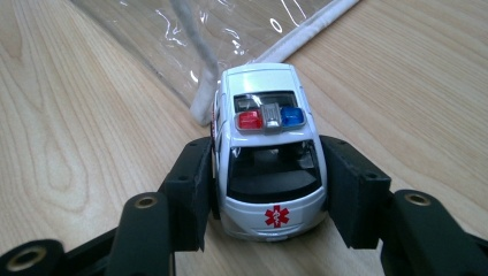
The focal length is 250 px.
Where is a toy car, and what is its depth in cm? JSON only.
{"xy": [268, 153], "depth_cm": 8.0}
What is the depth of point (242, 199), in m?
0.074
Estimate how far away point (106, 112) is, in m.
0.132
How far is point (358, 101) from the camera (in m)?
0.133
